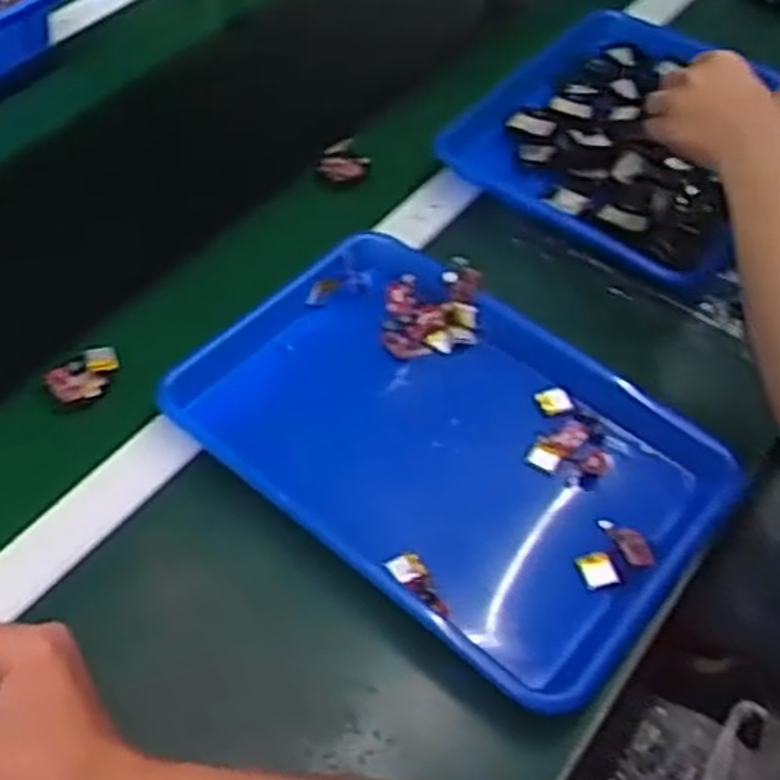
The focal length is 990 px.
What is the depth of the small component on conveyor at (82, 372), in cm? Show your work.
Opposite edges: (50, 394), (118, 356)
Physical size ~ 5.5 cm
Size in pixels = sqrt((118 - 50)**2 + (394 - 356)**2) = 78 px
Depth = focal length * physical size / size in pixels = 990 * 5.5 / 78 = 69.8 cm
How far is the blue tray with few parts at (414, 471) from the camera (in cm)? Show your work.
Opposite edges: (260, 305), (660, 606)
Physical size ~ 34.5 cm
Size in pixels = sqrt((660 - 260)**2 + (606 - 305)**2) = 501 px
Depth = focal length * physical size / size in pixels = 990 * 34.5 / 501 = 68.2 cm
